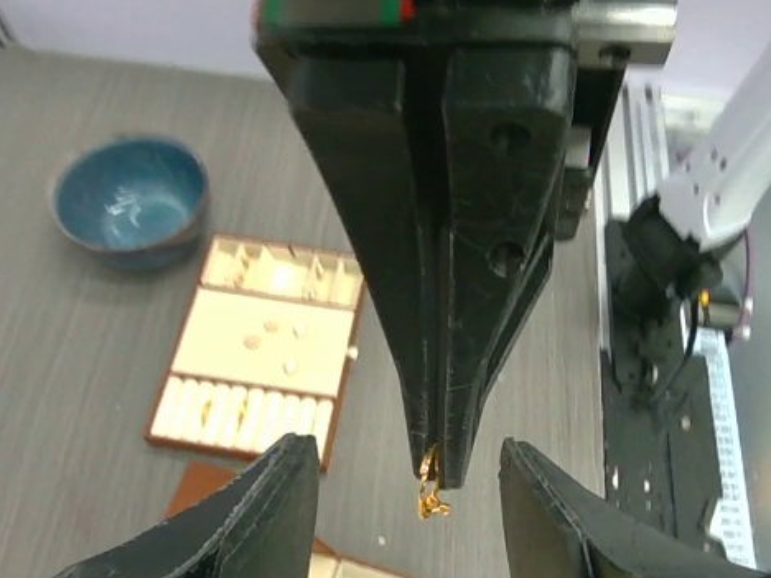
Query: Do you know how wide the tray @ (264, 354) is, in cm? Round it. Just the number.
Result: 15
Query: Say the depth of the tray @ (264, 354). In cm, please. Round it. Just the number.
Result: 58
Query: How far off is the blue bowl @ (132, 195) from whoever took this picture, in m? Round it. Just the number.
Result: 0.64
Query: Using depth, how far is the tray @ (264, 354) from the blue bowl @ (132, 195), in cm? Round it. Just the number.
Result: 23
